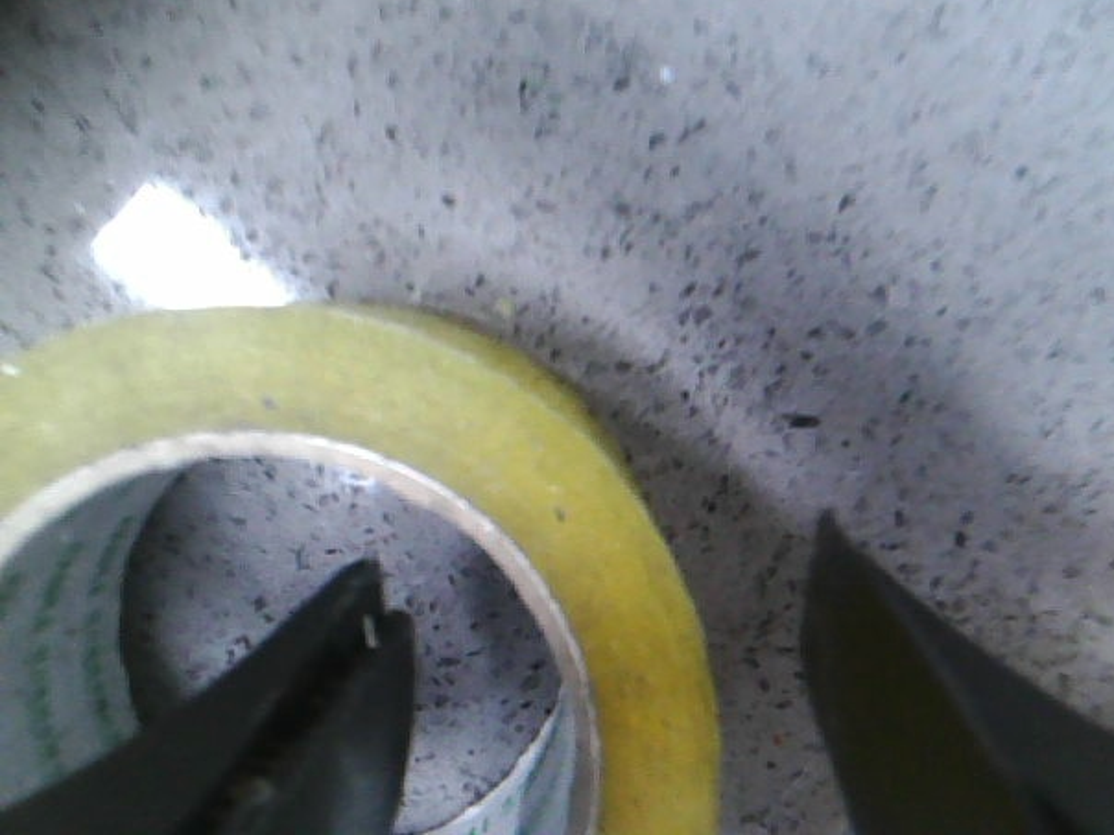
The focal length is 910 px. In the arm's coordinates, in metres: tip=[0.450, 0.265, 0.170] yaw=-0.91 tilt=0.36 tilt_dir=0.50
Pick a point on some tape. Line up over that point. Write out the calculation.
Tape: pixel (399, 397)
Spot straight below the gripper: (607, 620)
Error right in the picture ≈ -0.024 m
Error up in the picture ≈ 0.029 m
Picture right, in the arm's axes = (cos(yaw), sin(yaw)) = (cos(-0.91), sin(-0.91)) = (0.614, -0.790)
Picture up, in the arm's axes = (-sin(yaw), cos(yaw)) = (0.790, 0.614)
Move = error right × picture right + error up × picture up = -0.024 × (0.614, -0.790) + 0.029 × (0.790, 0.614) = (0.008, 0.037) m
Target = tip + move = (0.450, 0.265) + (0.008, 0.037) = (0.458, 0.302) m
Distance to move = √(0.008² + 0.037²) = 0.038 m
Lined up before moving (within 0.02 m)? 0.038 ≥ 0.02, so no
